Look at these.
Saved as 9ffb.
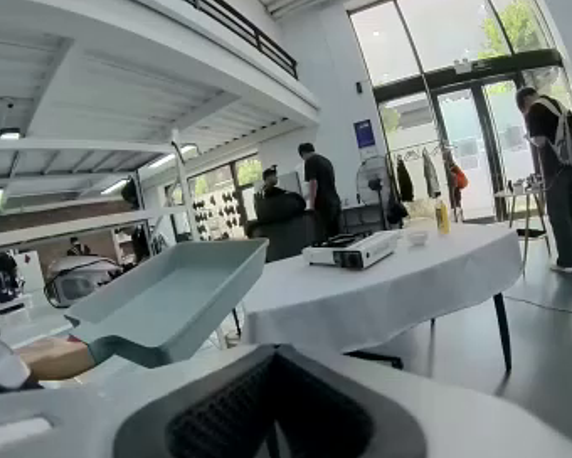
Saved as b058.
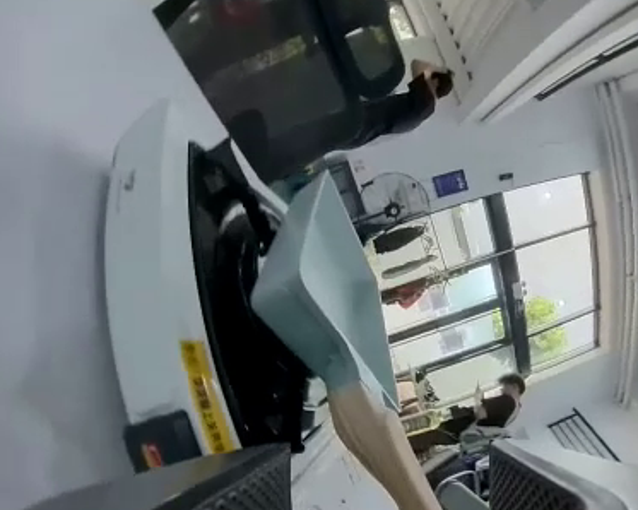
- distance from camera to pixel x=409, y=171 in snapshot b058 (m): 3.09
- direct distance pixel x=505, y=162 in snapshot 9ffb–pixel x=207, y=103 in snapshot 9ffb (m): 4.39
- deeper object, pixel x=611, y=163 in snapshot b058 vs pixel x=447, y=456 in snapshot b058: pixel x=611, y=163 in snapshot b058
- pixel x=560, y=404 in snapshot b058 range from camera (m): 2.77
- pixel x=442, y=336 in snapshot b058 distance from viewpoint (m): 3.52
